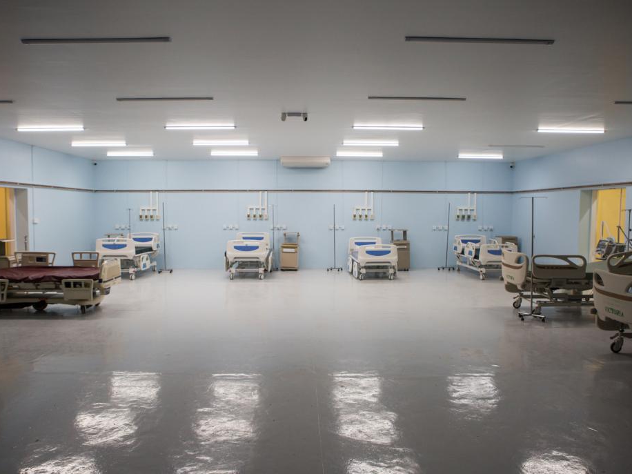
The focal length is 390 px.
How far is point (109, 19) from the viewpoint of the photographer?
3.55 metres

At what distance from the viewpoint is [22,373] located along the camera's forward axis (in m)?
4.20

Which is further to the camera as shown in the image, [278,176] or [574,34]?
[278,176]

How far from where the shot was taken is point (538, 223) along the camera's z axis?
12039 mm

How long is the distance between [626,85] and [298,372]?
5779 millimetres

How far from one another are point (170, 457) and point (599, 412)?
11.8ft

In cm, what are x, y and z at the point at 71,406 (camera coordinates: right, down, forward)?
(-221, 152, 348)

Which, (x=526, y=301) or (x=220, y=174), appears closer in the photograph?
(x=526, y=301)

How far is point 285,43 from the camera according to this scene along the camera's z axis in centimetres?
409

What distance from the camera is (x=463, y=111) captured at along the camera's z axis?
683 cm

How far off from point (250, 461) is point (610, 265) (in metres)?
5.76

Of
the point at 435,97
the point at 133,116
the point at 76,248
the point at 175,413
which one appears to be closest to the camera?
the point at 175,413

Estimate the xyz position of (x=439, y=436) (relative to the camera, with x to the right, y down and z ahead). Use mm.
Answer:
(965, 1556, 3074)

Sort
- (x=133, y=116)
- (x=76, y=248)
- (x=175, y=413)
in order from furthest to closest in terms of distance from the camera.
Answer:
(x=76, y=248)
(x=133, y=116)
(x=175, y=413)

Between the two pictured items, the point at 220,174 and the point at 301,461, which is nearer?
the point at 301,461

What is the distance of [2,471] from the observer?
102 inches

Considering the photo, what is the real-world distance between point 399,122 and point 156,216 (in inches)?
343

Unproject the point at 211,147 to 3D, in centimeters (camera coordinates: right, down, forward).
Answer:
(-283, -242, 1052)

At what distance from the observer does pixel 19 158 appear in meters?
9.47

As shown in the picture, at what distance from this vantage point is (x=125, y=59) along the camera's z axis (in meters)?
4.47

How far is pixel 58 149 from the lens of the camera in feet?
34.7

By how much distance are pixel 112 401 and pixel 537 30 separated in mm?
5361

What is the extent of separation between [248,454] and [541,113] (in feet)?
23.4
